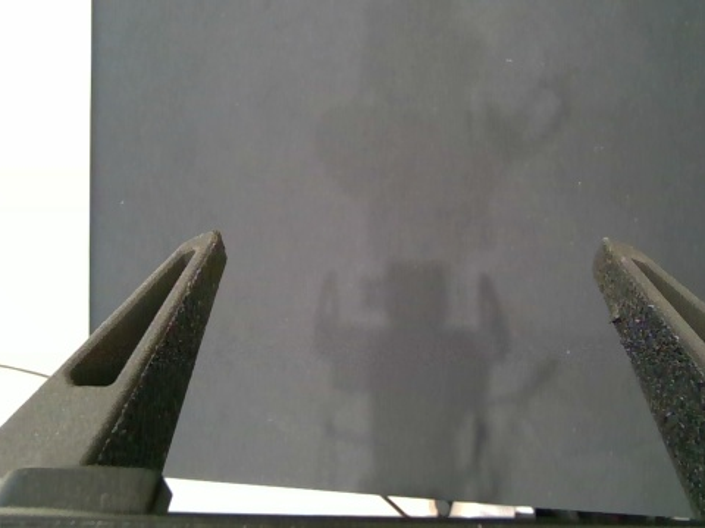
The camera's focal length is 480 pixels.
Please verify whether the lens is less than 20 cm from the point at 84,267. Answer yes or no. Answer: No
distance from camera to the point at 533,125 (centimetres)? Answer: Approximately 32.1 cm
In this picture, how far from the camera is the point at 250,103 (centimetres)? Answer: Approximately 34.6 cm
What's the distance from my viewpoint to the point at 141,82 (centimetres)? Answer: Approximately 35.6 cm
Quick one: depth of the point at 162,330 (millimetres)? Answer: Approximately 88 mm
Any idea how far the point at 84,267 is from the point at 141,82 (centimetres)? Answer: Approximately 14.5 cm
